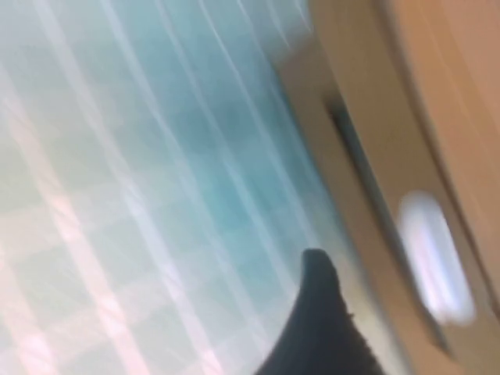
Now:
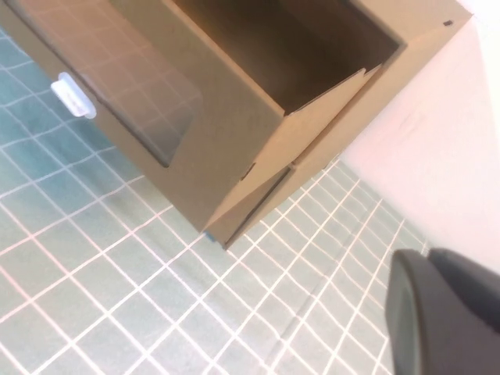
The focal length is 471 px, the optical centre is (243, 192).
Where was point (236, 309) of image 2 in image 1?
out of view
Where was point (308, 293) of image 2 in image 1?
out of view
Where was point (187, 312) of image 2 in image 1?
out of view
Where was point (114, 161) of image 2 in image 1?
[319, 239]
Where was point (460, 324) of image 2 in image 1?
on the gripper
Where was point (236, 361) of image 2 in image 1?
out of view
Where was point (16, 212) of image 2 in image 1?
[193, 315]
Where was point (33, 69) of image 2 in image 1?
[250, 63]
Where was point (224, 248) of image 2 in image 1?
out of view
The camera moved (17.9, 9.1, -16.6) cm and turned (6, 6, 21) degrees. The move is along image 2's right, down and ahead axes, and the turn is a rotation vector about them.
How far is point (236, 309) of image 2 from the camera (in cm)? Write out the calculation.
Same point in image 1: out of view, so can't triangulate
Depth ≈ 47.6 cm
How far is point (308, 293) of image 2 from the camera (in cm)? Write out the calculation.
Same point in image 1: out of view, so can't triangulate
Depth ≈ 54.4 cm
